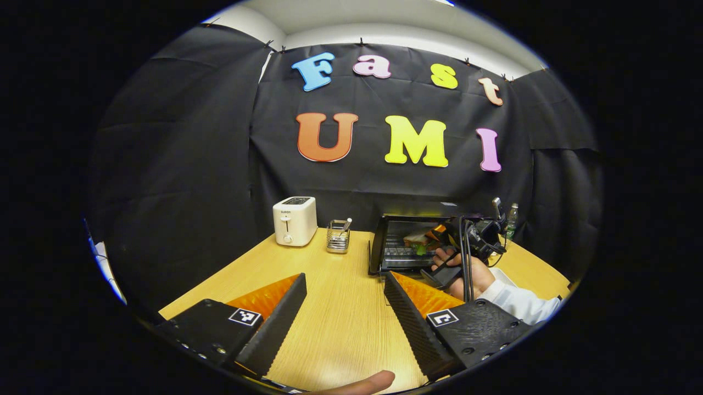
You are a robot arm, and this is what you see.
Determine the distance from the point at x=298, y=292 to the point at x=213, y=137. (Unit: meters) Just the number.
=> 0.79
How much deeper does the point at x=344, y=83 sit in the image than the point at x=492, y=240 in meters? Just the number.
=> 0.49
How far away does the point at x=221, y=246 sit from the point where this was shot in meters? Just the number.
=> 0.63
